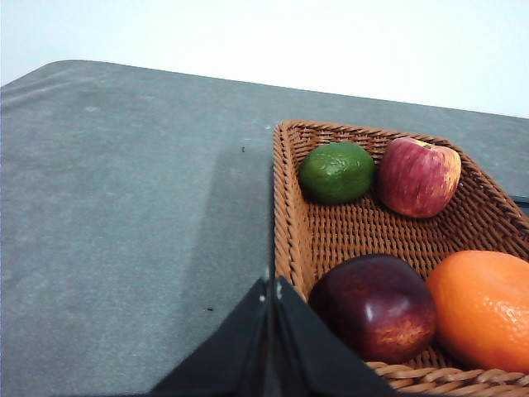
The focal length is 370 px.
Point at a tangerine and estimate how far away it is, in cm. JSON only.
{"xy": [478, 289], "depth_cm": 21.2}
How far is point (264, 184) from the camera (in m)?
0.41
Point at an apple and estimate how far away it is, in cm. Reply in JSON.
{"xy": [419, 173], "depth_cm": 32.6}
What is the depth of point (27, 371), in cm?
20.5
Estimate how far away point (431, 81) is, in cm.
70.4
